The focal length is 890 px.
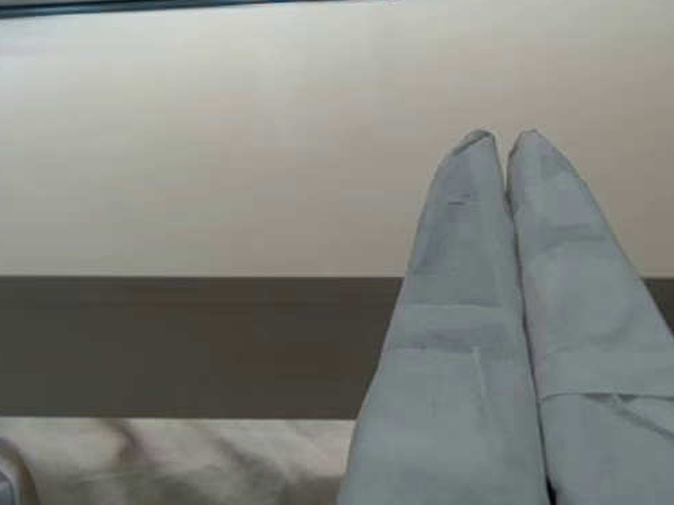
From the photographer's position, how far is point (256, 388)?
1.406 feet

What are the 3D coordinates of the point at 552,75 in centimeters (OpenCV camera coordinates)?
(12.5, -10.4, 50.3)

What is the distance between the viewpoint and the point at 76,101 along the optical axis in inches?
20.48

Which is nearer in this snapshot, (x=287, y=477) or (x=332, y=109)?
(x=332, y=109)

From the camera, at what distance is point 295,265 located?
0.39 metres

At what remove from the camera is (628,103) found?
472 millimetres

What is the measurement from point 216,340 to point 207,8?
0.29 m

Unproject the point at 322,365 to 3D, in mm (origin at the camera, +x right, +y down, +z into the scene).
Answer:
(-6, 52, 412)

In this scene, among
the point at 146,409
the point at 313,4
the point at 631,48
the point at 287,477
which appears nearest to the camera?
the point at 146,409

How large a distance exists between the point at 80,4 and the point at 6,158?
19.4 centimetres

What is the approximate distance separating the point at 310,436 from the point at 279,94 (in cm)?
31.0

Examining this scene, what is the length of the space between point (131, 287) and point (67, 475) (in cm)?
38.2

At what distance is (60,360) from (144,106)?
15.6 centimetres

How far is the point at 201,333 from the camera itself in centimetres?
40.7

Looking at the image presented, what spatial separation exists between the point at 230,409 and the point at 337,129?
15.5cm

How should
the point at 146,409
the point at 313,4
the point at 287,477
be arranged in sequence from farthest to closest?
1. the point at 287,477
2. the point at 313,4
3. the point at 146,409

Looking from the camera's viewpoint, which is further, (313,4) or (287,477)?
(287,477)

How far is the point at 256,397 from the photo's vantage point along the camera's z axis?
1.422 ft

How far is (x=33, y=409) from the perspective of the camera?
0.46 meters

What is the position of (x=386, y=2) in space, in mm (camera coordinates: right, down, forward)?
(34, -174, 605)

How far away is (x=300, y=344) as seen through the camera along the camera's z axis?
405mm

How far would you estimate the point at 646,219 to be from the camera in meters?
0.39

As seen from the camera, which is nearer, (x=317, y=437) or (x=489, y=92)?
(x=489, y=92)
